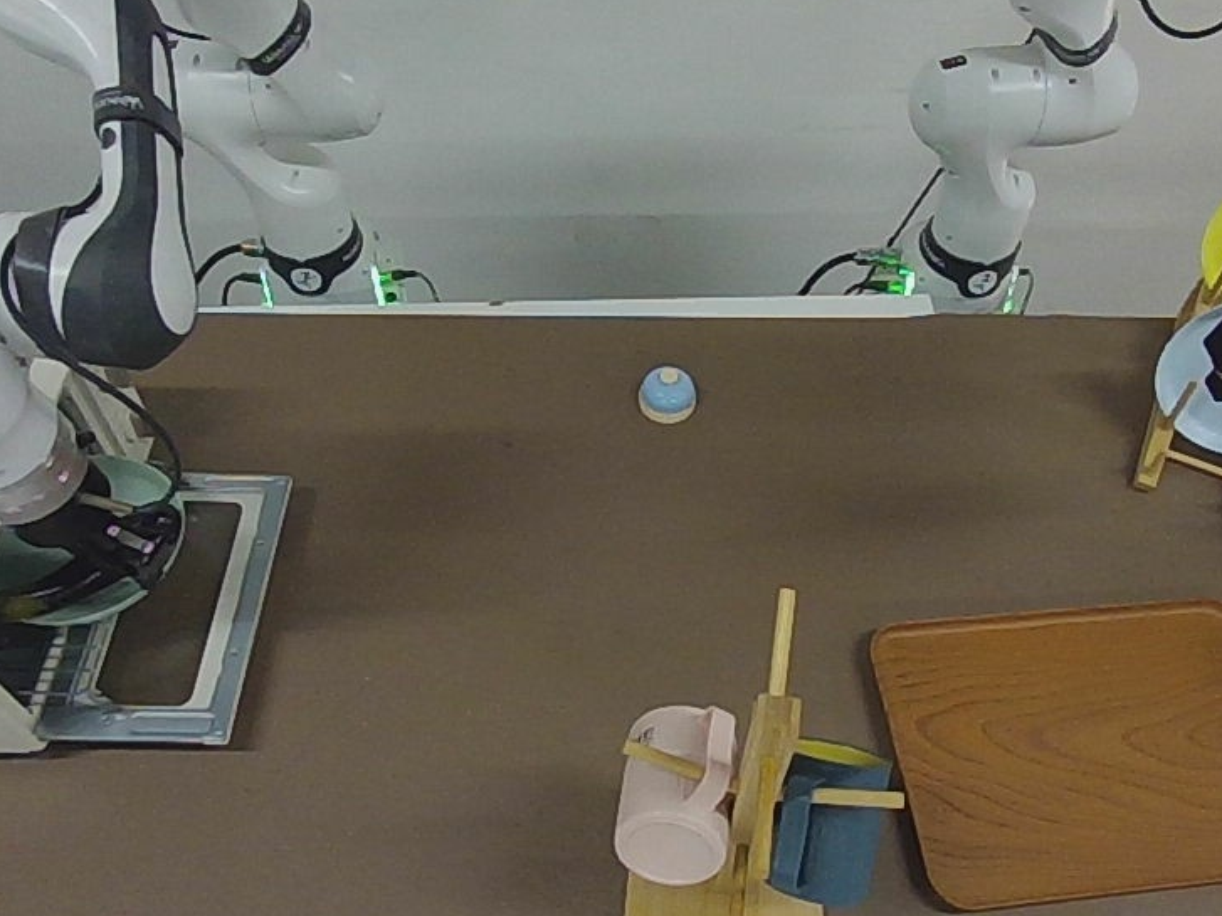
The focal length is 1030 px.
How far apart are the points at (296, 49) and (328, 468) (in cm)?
42.3
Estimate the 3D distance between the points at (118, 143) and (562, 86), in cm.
112.9
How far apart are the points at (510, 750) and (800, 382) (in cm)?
54.1
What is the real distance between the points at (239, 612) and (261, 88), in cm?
54.8
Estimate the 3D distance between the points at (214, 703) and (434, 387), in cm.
43.2
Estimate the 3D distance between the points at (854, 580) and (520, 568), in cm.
33.5
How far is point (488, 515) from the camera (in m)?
1.072
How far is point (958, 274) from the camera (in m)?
1.309
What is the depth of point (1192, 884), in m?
0.858
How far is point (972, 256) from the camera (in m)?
1.286
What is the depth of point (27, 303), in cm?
63.3
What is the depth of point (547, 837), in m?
0.879
